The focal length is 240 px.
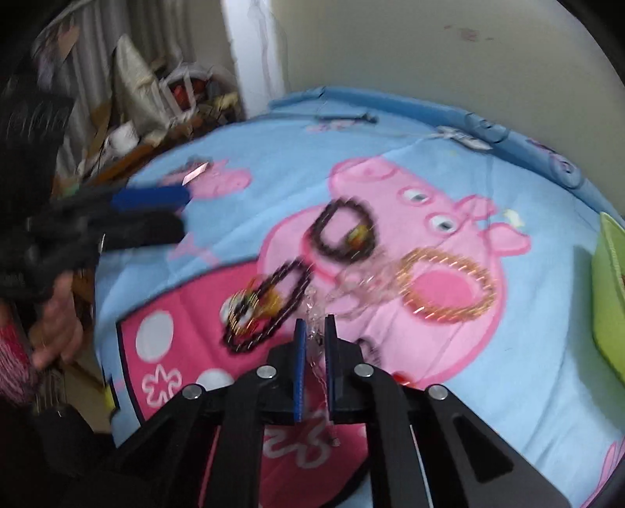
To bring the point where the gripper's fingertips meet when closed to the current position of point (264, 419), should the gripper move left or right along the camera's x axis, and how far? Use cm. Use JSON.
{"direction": "left", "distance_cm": 1.7}

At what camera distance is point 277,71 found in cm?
55.4

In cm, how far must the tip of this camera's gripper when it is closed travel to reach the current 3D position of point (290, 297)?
3.2

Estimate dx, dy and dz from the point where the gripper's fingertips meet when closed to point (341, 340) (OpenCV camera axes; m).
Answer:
(0.010, -0.006, -0.033)

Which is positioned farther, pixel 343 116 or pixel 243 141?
pixel 343 116

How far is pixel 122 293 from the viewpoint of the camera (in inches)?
6.76

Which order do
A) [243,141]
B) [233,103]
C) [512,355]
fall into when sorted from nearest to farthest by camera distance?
[512,355] < [243,141] < [233,103]

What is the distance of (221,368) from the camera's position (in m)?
0.125

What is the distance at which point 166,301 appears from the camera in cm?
16.1

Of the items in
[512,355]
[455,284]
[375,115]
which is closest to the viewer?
[512,355]

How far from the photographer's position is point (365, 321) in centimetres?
13.4

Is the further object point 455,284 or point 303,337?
point 455,284

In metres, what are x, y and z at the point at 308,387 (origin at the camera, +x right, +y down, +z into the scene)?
(-0.003, 0.062, 0.112)

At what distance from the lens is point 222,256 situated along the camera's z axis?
0.184 metres

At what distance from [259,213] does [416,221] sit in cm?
13.8

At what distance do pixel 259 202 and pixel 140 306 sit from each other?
14.9 centimetres

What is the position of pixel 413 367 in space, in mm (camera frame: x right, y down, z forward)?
(52, 53, 111)

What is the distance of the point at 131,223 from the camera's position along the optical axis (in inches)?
3.01

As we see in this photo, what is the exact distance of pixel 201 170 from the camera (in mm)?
304

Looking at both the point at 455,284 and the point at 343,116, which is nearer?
the point at 455,284

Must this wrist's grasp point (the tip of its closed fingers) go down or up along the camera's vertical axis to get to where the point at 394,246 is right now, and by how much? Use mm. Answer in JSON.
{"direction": "up", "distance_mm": 51}

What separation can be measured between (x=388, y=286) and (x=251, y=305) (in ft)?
0.291

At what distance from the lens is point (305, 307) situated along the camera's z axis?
0.144 m

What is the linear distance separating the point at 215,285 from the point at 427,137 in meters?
0.362

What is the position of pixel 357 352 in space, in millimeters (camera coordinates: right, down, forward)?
(17, 34, 91)

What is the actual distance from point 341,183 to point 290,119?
296 mm

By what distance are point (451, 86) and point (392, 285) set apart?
1.363 feet
